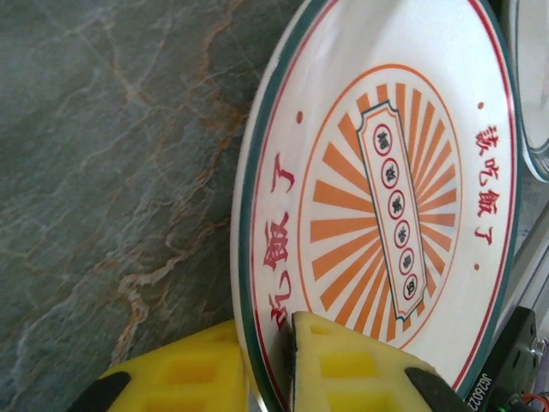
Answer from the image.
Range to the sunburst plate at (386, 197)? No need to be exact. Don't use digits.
one hundred seventeen millimetres

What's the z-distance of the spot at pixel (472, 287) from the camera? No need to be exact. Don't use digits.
one hundred fifty-five millimetres

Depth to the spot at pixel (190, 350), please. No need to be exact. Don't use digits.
seventy-one millimetres

